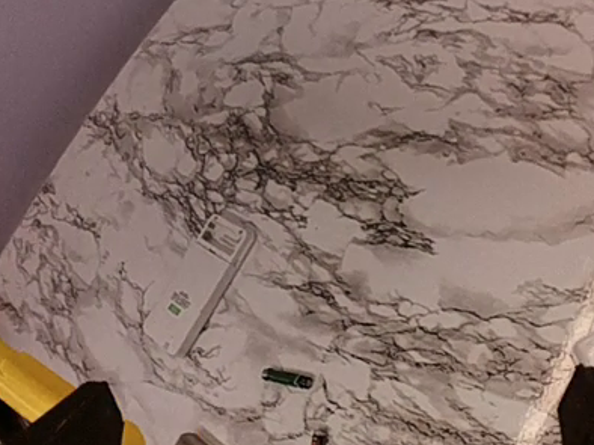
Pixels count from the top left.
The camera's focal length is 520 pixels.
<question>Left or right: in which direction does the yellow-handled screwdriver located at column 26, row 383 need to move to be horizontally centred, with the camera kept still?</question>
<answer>right</answer>
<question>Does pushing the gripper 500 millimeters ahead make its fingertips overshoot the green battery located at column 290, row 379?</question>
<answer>yes</answer>
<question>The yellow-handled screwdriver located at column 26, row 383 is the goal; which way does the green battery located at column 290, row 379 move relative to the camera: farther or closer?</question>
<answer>closer</answer>
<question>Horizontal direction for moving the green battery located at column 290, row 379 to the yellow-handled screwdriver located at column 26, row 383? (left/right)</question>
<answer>left</answer>
